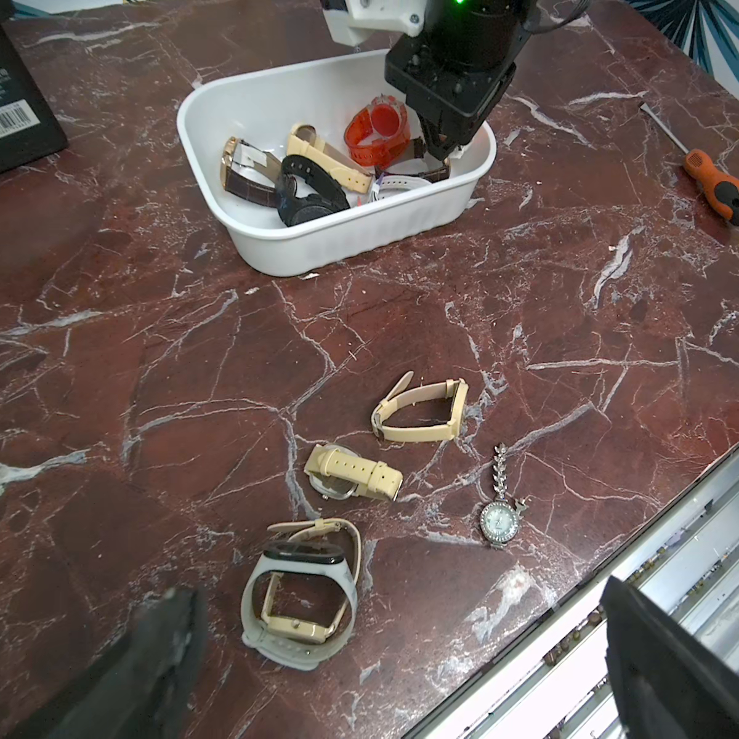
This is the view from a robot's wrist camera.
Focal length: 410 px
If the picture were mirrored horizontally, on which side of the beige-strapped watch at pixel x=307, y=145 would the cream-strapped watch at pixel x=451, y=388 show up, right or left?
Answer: left
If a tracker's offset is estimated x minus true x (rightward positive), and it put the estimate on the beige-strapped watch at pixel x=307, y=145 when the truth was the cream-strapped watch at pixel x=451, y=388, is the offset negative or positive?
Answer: negative
